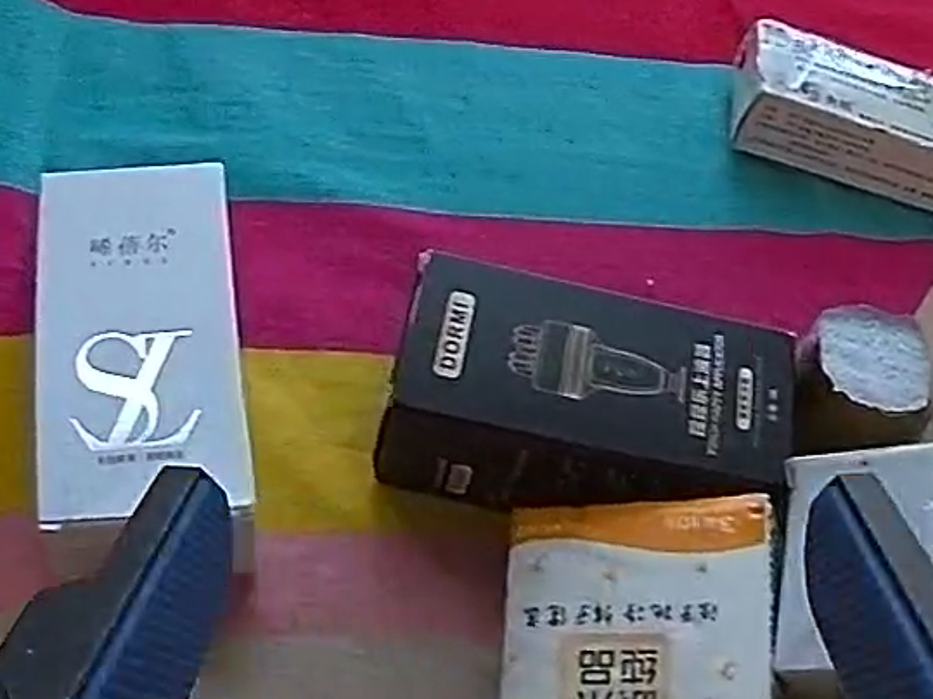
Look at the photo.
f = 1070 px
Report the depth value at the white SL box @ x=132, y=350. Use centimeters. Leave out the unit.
19.5
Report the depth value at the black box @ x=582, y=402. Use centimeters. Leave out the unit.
20.4
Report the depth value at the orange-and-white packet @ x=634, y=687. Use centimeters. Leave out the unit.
17.6
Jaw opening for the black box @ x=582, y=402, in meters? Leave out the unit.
0.044
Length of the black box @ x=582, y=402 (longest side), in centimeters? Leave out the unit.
8.0
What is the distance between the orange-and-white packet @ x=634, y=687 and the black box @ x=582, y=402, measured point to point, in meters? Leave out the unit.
0.056
